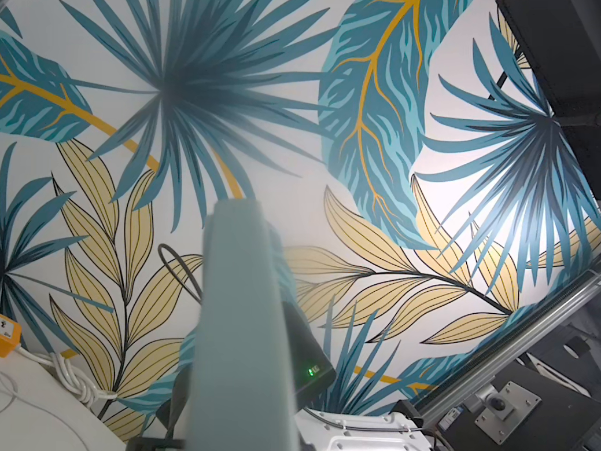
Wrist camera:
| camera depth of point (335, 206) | 717 mm |
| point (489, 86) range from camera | 738 mm |
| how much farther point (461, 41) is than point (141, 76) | 103 mm |
